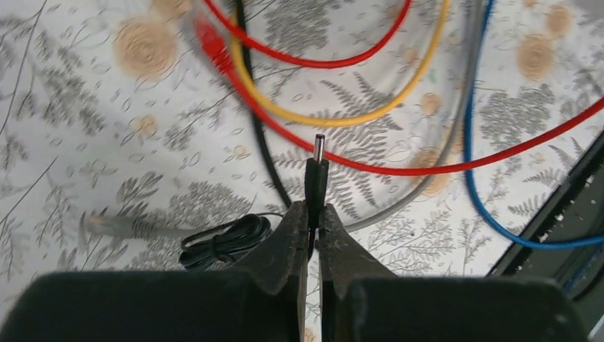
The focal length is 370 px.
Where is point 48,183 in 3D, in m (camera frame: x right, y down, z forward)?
(-0.167, 0.008, 0.247)

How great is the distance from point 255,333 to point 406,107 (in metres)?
0.278

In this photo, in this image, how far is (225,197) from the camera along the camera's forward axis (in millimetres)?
274

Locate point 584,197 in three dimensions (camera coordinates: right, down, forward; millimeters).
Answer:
(282, 26, 350)

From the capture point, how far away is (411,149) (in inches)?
11.94

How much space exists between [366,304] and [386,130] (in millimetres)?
275

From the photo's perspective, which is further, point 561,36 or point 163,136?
point 561,36

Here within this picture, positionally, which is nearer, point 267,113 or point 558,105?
point 267,113

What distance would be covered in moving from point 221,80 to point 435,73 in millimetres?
175

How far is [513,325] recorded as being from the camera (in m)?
0.031

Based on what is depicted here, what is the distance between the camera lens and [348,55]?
28.3cm

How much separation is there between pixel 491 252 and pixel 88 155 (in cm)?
34.0

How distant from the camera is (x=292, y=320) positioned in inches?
2.51

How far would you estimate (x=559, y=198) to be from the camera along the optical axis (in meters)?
0.344

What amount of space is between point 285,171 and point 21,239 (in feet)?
0.595

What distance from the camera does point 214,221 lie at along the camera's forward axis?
0.274m

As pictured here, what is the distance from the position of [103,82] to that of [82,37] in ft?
0.102

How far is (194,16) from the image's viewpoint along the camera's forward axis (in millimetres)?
256

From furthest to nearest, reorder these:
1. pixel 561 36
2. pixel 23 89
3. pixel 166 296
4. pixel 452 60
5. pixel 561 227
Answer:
1. pixel 561 227
2. pixel 561 36
3. pixel 452 60
4. pixel 23 89
5. pixel 166 296

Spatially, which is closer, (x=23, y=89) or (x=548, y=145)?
(x=23, y=89)

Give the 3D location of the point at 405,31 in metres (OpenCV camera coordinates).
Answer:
(0.084, -0.113, 0.291)

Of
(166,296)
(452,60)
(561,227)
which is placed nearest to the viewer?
(166,296)

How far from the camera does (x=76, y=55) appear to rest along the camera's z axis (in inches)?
9.57
